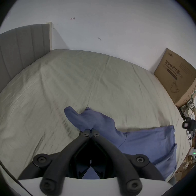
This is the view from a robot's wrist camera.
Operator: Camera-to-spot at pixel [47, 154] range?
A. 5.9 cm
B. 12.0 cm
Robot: B. 12.0 cm
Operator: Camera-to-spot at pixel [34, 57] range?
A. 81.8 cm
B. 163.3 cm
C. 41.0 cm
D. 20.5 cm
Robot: C. 41.0 cm
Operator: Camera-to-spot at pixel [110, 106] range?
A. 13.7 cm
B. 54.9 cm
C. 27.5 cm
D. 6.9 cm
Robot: C. 27.5 cm
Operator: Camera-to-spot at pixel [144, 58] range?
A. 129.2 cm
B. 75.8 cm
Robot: B. 75.8 cm
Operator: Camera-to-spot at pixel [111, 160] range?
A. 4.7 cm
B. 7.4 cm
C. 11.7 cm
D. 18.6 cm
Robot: A. 4.7 cm
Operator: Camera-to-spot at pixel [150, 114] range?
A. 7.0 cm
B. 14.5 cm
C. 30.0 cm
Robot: C. 30.0 cm
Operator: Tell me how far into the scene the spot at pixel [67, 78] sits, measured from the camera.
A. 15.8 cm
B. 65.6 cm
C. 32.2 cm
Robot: C. 32.2 cm
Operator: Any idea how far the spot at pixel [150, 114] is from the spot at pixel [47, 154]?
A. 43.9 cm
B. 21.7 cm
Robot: A. 43.9 cm
